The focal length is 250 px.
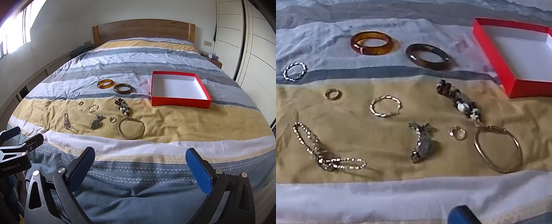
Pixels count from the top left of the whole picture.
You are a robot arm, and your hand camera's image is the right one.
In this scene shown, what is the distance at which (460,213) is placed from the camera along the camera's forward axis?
0.107 meters

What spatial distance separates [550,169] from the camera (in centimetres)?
30.1

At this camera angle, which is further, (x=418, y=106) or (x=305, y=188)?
(x=418, y=106)

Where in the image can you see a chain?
[322,149]

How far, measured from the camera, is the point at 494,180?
270mm

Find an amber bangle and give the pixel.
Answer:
[373,42]

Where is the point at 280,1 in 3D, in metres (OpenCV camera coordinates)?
(-0.369, -0.340, 0.621)

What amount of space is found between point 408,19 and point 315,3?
0.270 metres

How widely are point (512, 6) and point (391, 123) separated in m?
0.664

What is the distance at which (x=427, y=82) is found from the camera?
374 millimetres

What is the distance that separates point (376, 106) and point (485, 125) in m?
0.149

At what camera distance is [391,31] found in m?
0.485

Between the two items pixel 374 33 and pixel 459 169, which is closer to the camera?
pixel 459 169

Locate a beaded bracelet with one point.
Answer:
(460, 102)

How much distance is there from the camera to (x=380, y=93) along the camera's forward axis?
13.73 inches

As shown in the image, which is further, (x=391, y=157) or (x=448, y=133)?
(x=448, y=133)

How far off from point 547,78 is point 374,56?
1.088ft

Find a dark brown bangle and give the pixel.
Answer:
(429, 56)

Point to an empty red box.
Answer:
(532, 58)

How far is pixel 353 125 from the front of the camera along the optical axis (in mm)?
298

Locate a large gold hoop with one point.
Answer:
[497, 147]

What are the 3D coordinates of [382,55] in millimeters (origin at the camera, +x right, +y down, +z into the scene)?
(-49, -94, 416)

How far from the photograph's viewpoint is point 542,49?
0.520 m
